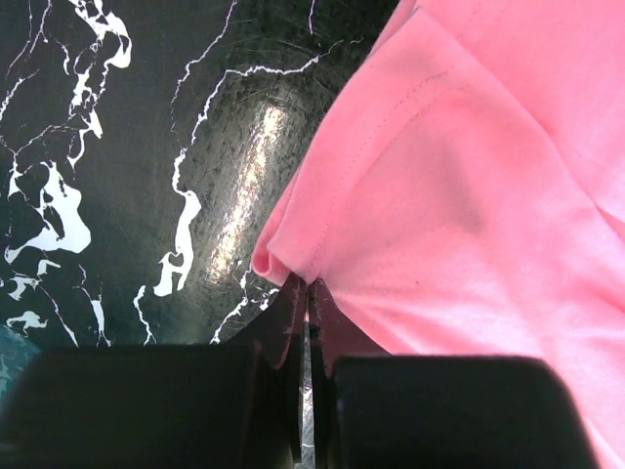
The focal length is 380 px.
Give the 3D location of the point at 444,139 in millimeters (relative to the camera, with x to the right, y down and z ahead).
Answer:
(41, -31, 120)

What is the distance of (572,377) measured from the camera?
0.033 m

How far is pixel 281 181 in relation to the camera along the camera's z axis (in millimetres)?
142

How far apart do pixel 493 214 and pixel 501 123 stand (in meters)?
0.029

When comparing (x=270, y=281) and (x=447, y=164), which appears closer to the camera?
(x=447, y=164)

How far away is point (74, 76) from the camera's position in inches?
5.50

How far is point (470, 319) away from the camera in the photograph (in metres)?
0.142

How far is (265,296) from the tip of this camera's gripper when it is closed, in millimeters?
22

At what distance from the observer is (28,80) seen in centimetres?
14.3

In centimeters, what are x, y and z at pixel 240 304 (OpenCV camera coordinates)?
(-3.1, 2.8, 16.4)

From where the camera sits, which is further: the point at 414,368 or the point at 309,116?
the point at 309,116

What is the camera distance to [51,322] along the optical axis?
7.22 inches

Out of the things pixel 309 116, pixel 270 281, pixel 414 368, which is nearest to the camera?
pixel 414 368

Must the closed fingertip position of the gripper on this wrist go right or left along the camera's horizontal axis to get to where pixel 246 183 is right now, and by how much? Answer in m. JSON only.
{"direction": "left", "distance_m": 0.024}

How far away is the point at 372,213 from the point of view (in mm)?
134

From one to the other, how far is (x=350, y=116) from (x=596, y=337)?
0.383ft

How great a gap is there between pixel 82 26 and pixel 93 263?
0.308 ft

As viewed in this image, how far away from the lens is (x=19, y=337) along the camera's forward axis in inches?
7.26

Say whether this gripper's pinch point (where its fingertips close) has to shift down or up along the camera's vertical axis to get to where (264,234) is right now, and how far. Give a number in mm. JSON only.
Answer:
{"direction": "up", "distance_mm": 21}

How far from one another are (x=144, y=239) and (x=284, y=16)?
4.04 inches

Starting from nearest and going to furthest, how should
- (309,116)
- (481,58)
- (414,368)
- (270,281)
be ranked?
(414,368)
(481,58)
(309,116)
(270,281)

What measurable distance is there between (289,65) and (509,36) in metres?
0.067

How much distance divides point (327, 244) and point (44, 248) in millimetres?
129

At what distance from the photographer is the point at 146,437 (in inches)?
1.23

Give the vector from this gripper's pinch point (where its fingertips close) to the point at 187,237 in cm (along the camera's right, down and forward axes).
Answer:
(-5.0, -1.9, 0.7)

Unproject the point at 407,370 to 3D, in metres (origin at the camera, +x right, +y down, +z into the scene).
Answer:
(0.010, 0.014, 0.040)

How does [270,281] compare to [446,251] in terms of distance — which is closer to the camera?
[446,251]
